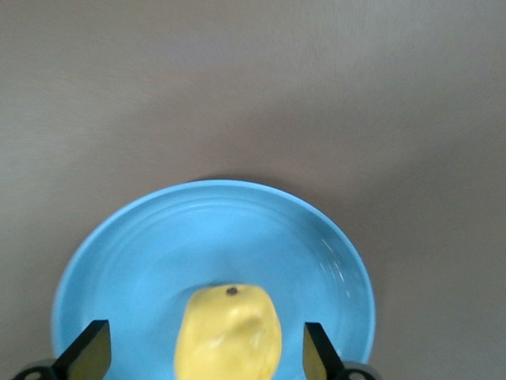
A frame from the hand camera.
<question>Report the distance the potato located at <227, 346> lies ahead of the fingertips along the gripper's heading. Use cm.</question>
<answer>1.3 cm</answer>
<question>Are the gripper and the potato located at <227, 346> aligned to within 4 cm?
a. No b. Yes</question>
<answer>b.</answer>
